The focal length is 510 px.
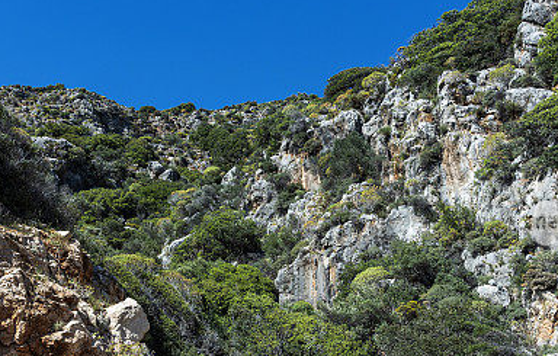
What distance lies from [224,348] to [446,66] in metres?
24.4

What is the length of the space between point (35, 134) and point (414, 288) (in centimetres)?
3787

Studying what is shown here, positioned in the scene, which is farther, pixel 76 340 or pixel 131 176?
pixel 131 176

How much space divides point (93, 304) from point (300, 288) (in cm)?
1793

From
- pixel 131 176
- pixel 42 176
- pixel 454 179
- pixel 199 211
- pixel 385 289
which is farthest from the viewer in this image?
pixel 131 176

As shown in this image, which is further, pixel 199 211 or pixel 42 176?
pixel 199 211

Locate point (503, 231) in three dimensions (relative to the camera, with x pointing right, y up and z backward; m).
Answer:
(10.06, -2.48, -22.75)

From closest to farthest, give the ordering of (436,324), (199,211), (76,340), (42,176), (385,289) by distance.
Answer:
(76,340) → (42,176) → (436,324) → (385,289) → (199,211)

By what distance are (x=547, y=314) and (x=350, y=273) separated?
967 cm

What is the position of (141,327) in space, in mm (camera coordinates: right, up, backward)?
(-2953, -3237, -10632)

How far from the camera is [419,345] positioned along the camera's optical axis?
18129 mm

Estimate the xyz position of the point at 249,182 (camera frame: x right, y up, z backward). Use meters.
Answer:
(-2.36, -0.46, -40.06)

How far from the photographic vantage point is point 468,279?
2214cm

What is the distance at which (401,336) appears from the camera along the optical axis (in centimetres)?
1899

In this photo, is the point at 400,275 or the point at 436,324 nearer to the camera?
the point at 436,324

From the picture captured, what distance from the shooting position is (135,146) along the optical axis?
169 ft

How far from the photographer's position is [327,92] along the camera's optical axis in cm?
4973

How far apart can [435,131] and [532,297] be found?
12608 mm

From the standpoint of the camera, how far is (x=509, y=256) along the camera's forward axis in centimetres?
2158

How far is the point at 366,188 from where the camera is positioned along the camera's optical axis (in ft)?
101

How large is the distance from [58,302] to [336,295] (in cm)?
1783

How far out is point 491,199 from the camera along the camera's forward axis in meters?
24.3

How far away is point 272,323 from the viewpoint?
20827 millimetres
